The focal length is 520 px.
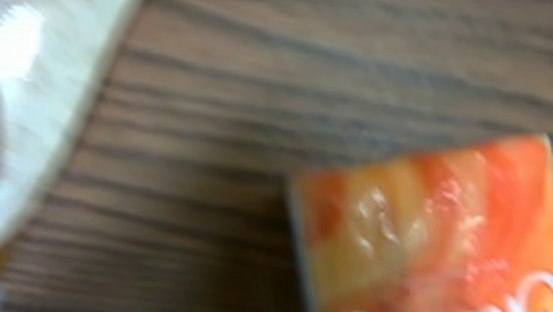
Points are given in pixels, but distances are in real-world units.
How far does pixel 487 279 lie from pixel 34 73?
96 mm

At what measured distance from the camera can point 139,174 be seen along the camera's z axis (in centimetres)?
12.0

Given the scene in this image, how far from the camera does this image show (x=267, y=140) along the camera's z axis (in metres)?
0.12

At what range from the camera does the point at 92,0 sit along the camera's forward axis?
113 millimetres

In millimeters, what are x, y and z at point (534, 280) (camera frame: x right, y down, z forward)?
(48, 23, 90)

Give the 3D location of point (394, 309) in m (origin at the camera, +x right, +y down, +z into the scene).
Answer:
(0.021, 0.027, 0.089)

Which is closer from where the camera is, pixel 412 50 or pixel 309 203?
pixel 309 203

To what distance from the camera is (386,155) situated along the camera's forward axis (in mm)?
119

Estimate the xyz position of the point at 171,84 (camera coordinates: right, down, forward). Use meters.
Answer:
(-0.023, -0.016, 0.121)

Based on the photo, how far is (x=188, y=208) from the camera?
0.12m

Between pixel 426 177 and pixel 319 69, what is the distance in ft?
0.14

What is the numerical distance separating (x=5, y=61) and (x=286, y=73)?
5.5cm

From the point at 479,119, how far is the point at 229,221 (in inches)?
2.48

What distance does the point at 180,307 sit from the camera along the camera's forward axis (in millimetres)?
117

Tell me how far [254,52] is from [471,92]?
0.169 ft

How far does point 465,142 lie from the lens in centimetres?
11.9

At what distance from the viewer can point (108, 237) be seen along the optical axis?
0.12 metres

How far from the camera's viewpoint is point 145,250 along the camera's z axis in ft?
0.39

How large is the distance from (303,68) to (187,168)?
3.4cm

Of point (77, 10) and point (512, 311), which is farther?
point (77, 10)

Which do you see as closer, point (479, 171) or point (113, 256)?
point (479, 171)
